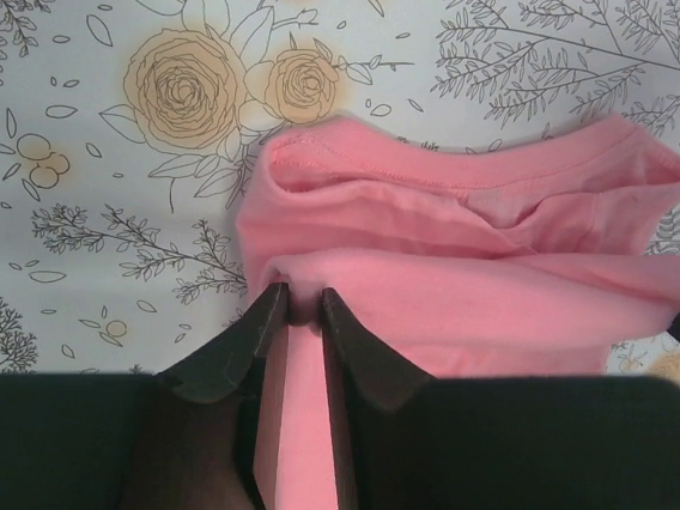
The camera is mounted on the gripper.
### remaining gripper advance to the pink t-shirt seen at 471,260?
32 mm more.

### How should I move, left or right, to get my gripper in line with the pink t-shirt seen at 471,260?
Right for the pink t-shirt seen at 471,260.

